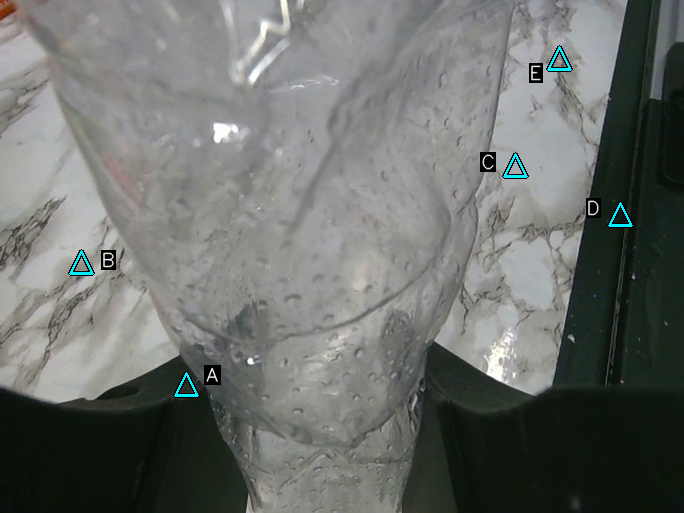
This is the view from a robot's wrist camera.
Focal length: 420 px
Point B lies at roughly 29.6cm from the camera.
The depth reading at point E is 41.8cm.
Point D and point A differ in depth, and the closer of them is point A.
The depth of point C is 34.5cm.
